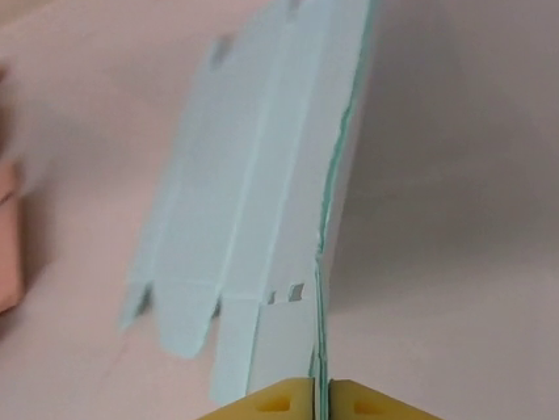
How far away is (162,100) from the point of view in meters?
0.400

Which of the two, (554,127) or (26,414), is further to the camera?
(26,414)

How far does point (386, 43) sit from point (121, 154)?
0.703ft

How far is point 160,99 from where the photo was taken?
1.317 feet

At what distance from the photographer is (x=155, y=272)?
33.4 cm

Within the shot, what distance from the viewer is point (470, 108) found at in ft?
0.886

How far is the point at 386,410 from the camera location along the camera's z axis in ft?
0.251

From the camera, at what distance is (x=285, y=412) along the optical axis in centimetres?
7.8

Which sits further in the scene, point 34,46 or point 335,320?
point 34,46

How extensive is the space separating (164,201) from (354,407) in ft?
0.962

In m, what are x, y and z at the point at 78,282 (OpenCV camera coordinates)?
(-0.144, 0.052, 0.378)

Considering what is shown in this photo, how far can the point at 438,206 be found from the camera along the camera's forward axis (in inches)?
10.26

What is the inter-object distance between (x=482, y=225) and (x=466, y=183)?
0.96 inches

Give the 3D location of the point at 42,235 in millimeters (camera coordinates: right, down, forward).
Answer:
(-185, 20, 417)

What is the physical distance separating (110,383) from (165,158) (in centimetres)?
15.6

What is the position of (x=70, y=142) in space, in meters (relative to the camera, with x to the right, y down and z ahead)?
(-0.173, -0.056, 0.441)

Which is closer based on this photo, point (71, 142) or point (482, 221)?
point (482, 221)

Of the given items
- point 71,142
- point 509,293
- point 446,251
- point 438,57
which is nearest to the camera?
point 509,293

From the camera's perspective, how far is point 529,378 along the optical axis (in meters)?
0.214

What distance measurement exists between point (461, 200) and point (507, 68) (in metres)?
0.076

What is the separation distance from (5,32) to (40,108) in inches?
5.80

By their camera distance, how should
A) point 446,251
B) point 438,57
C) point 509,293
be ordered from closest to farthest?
1. point 509,293
2. point 446,251
3. point 438,57

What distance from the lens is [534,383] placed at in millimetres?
212
